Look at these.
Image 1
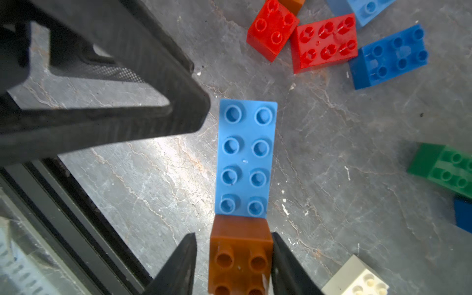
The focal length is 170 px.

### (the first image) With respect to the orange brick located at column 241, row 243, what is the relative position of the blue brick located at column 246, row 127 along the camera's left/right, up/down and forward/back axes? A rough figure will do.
0.00 m right, 0.05 m up and 0.01 m forward

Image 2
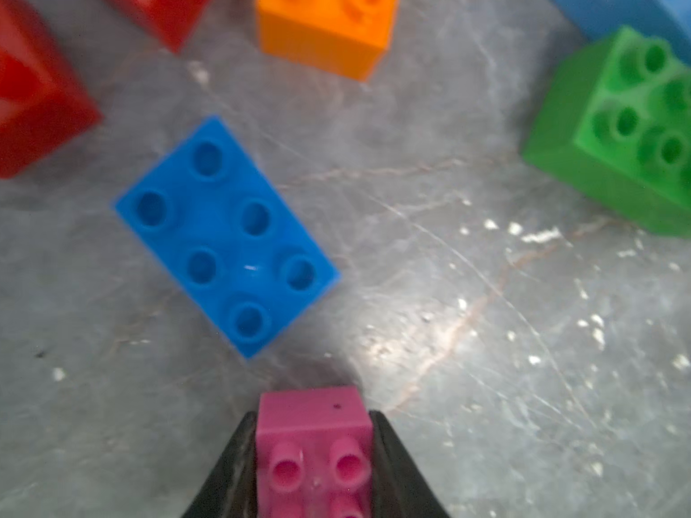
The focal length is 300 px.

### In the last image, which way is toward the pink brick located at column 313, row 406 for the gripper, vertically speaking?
up

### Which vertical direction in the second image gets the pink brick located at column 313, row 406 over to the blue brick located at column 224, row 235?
up

